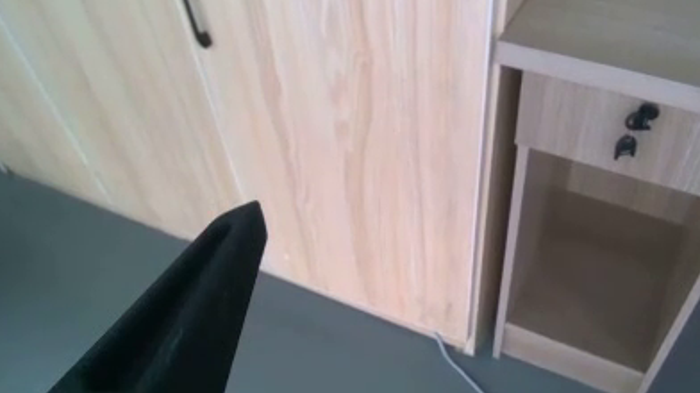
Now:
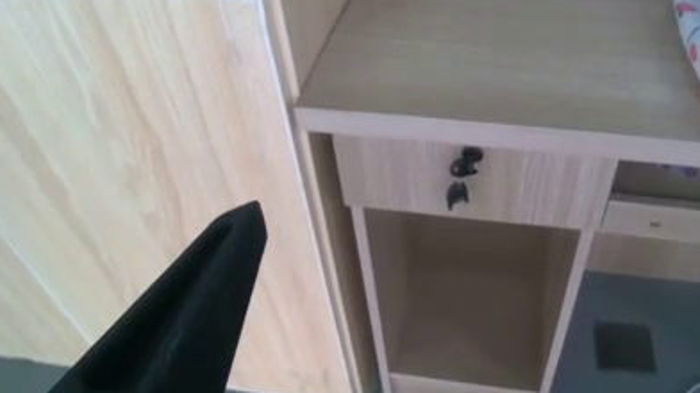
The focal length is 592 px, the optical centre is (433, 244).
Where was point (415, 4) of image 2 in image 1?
out of view
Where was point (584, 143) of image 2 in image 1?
out of view
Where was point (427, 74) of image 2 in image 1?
[621, 32]
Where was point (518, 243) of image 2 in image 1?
[651, 234]
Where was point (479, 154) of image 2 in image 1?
[655, 112]
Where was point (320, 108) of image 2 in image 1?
[520, 45]
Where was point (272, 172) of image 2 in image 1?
[460, 98]
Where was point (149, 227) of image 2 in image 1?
[338, 134]
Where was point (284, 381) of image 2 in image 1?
[409, 307]
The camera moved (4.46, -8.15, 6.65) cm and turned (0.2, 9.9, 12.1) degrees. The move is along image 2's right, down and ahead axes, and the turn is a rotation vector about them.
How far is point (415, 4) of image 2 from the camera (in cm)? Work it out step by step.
In image 1: out of view, so can't triangulate
Estimated depth ≈ 66.9 cm
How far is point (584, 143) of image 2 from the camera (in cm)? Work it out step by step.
In image 1: out of view, so can't triangulate
Estimated depth ≈ 53.3 cm
